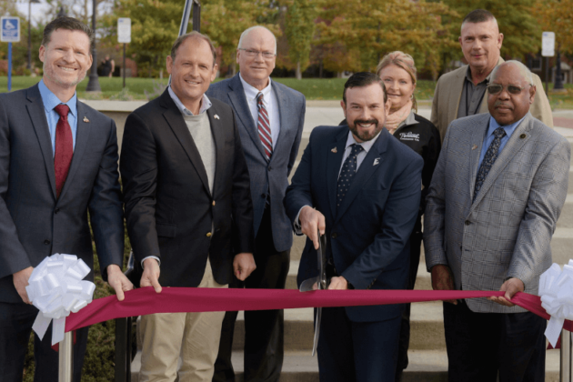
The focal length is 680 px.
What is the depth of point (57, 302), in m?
2.65
